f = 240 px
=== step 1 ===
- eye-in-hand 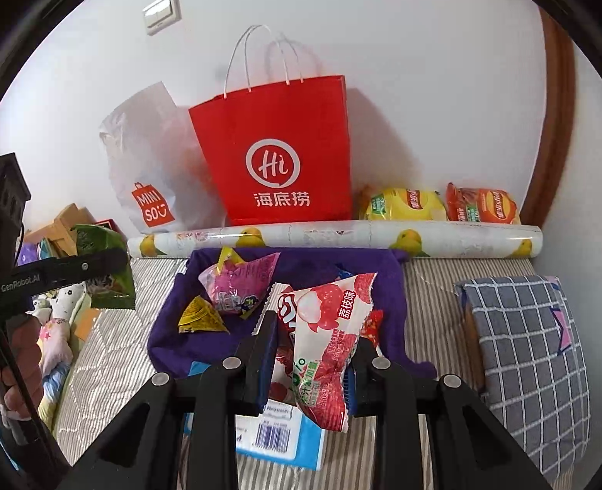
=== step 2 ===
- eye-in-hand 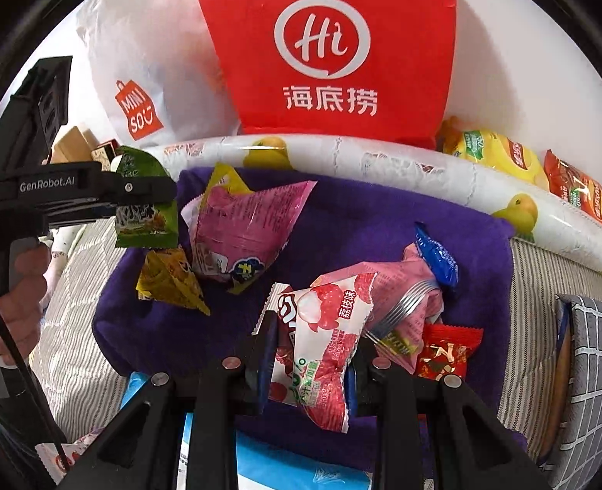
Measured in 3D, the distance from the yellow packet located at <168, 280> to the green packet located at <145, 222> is 46 mm.
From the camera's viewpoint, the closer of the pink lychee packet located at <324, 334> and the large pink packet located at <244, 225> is the pink lychee packet.
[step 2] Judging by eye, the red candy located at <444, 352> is 116 mm from the camera.
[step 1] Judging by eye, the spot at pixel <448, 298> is 304 mm from the camera.
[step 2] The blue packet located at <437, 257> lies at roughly 142 mm from the camera.
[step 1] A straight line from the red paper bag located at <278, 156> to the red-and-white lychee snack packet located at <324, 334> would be 296 mm long.
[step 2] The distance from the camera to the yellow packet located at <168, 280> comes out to 159 mm.
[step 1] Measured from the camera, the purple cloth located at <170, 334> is 293 mm away.
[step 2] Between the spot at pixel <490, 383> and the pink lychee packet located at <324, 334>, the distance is 128 mm.
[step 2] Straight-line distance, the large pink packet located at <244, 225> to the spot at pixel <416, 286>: 116 mm.
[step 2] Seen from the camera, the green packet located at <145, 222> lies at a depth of 144 mm.
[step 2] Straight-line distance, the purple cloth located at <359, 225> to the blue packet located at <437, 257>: 81 mm.
